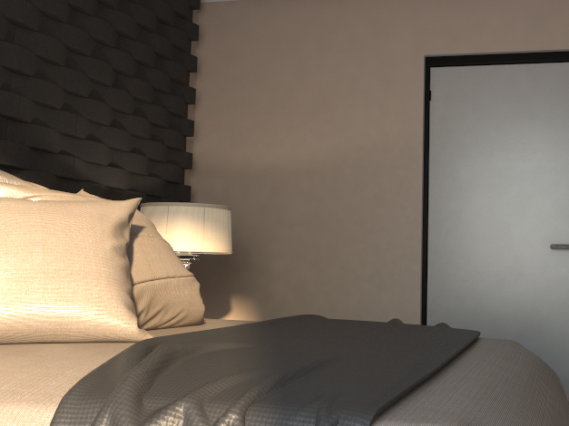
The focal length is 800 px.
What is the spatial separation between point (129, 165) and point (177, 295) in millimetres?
1981

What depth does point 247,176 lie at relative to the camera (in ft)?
16.3

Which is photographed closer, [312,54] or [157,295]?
[157,295]

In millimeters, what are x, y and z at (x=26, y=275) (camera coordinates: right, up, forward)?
(-575, -140, 1906)

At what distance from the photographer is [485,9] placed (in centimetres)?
454

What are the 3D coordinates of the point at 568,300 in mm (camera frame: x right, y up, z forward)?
(1574, -491, 4304)

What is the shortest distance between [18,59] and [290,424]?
2.59 metres

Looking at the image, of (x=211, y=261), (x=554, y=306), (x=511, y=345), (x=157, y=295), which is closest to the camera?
(x=157, y=295)

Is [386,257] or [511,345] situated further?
[386,257]

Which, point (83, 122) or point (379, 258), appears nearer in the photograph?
point (83, 122)

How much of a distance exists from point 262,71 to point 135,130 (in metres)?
1.03

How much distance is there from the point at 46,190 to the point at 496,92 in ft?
9.71

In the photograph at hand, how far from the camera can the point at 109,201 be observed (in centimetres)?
220

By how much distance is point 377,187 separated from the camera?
4.68 m

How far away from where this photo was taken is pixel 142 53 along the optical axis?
4358 mm

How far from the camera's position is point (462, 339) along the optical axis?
2.22m

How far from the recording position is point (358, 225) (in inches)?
185

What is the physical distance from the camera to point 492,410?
143 centimetres

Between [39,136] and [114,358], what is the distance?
2196 mm

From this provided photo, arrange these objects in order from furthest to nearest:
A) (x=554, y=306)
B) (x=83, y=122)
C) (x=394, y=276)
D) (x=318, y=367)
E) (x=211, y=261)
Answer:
(x=211, y=261) → (x=394, y=276) → (x=554, y=306) → (x=83, y=122) → (x=318, y=367)

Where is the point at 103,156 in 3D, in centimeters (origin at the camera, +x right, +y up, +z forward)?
(-87, 28, 402)

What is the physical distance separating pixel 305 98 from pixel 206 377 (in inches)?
140

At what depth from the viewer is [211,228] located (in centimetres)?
385
